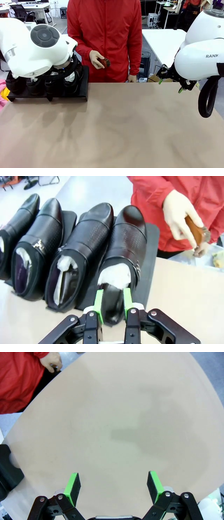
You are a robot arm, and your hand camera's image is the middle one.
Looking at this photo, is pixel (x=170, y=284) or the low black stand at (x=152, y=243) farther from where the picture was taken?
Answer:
Pixel (x=170, y=284).
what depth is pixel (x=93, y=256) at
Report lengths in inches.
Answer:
9.5 inches.
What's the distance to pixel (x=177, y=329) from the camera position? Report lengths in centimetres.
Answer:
7.0 centimetres.
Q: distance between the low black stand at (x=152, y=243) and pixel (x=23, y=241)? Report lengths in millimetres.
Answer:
299 millimetres.
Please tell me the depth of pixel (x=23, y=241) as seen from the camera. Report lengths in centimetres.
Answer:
22.1 centimetres.
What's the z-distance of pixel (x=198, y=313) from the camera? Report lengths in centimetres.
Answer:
34.0 centimetres.
